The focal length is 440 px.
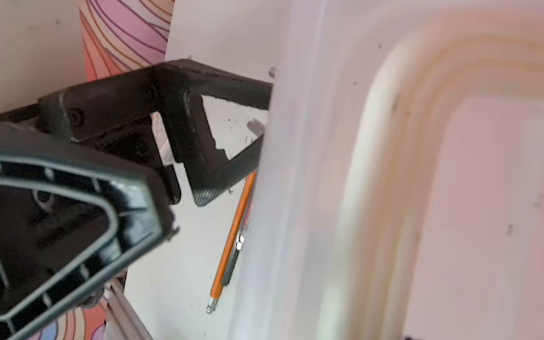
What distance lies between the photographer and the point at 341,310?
94 mm

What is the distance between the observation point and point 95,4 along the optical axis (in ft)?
2.369

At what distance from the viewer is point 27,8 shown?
0.161 m

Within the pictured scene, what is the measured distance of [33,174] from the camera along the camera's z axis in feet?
0.374

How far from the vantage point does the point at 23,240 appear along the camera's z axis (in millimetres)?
135

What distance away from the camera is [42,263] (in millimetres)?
139

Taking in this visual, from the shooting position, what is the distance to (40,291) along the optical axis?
0.122m

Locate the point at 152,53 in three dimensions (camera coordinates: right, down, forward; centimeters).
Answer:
(-22.3, -20.4, 79.2)

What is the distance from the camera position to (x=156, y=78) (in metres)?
0.203

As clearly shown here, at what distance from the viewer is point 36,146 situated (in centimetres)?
11.3
